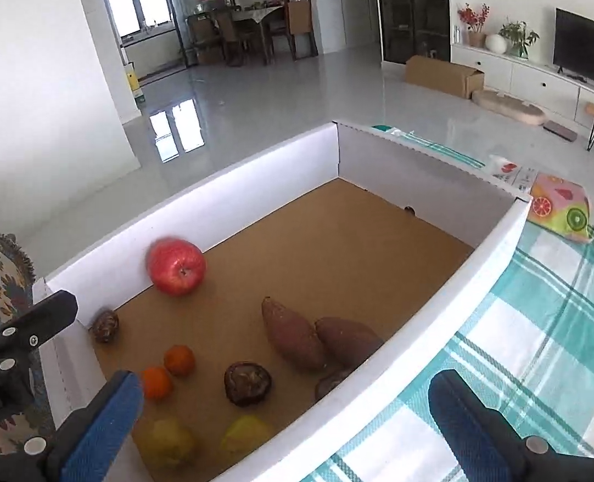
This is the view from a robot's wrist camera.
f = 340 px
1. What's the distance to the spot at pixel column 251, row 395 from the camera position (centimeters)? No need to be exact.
27 centimeters.
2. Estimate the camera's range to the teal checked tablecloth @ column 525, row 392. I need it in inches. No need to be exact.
10 inches.
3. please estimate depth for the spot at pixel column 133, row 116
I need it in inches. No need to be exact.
116 inches.
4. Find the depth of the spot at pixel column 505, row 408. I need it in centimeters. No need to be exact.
24 centimeters.
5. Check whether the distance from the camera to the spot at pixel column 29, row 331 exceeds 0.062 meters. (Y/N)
Y.
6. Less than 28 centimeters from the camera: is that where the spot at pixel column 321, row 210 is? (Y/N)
N.
